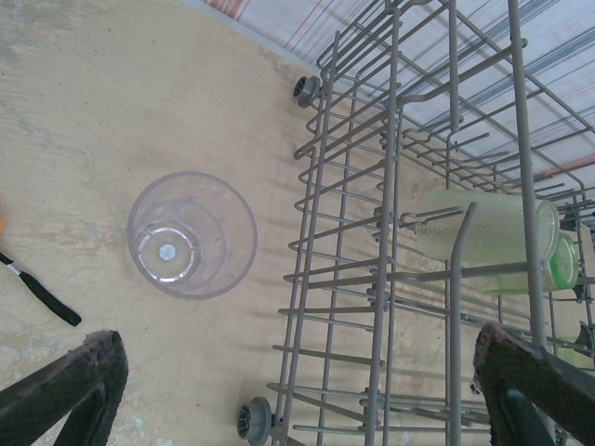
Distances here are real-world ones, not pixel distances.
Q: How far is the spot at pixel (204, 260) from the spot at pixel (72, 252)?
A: Around 3.9 in.
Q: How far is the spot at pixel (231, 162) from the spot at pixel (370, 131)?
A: Around 7.9 in.
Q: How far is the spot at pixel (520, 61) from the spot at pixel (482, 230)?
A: Around 7.8 in.
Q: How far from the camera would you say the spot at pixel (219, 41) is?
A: Around 15.2 in.
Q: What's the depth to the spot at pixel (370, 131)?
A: Around 18.4 in.
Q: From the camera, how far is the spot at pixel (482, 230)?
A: Around 13.5 in.
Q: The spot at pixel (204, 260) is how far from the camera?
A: Around 12.3 in.
